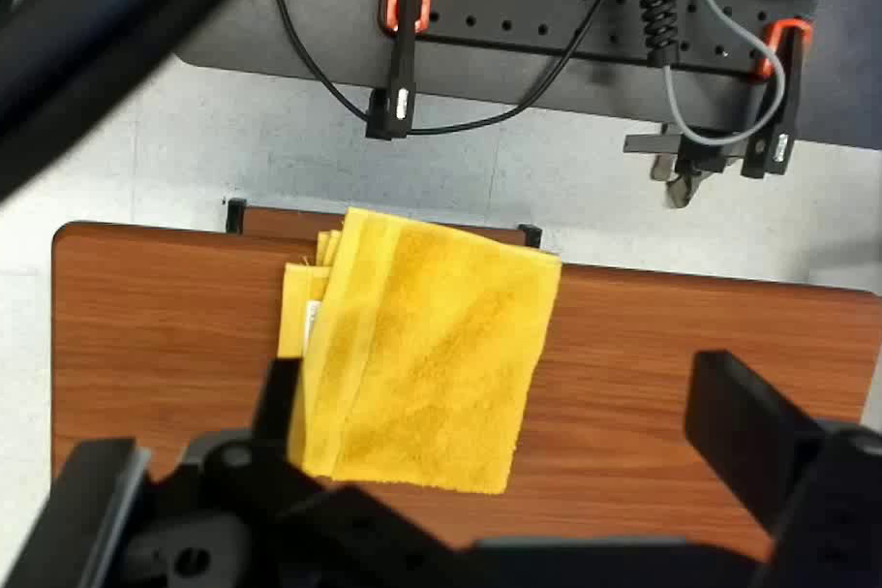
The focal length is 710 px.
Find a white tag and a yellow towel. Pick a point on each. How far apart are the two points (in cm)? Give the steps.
White tag: pixel (313, 302), depth: about 45.5 cm
Yellow towel: pixel (425, 346), depth: about 46.6 cm
Offset in the image plane: about 7.8 cm
Depth offset = 46.6 - 45.5 = 1.1 cm
Total distance = sqrt(offset in the image plane^2 + depth offset^2) = sqrt(7.8^2 + 1.1^2) = 7.9 cm
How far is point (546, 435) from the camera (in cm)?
52.0
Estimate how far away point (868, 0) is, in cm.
52.7
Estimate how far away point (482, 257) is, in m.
0.46
